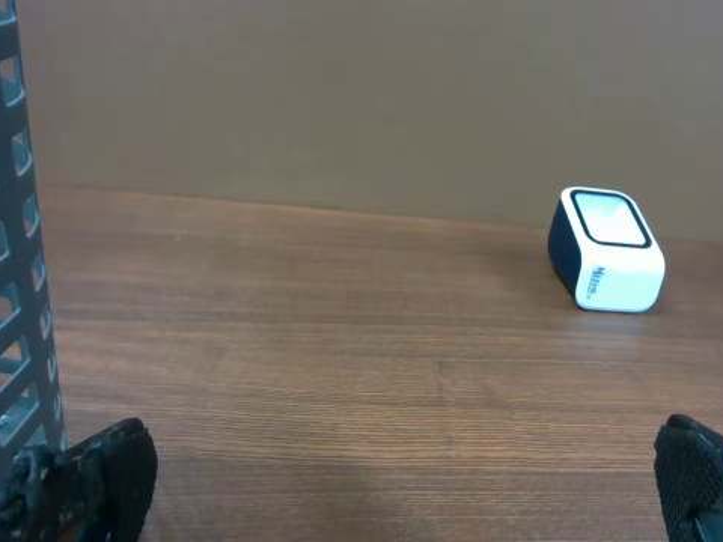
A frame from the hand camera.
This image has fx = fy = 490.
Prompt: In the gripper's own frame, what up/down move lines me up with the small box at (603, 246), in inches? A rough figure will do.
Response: 4 down

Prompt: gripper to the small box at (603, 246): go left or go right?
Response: right

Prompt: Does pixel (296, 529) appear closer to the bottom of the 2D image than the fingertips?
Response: yes

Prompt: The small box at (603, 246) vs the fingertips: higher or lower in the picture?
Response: higher

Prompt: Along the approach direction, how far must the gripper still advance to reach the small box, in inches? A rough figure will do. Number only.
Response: 14

